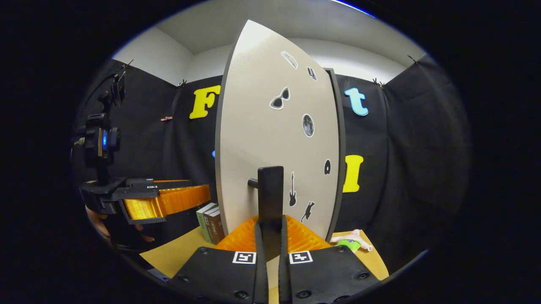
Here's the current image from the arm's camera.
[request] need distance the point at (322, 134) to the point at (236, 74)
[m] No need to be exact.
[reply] The distance is about 0.22 metres.
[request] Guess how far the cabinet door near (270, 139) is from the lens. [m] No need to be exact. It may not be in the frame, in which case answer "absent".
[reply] It's 0.17 metres away.
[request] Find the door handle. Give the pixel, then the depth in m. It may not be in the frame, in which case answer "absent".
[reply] (270, 190), 0.13 metres
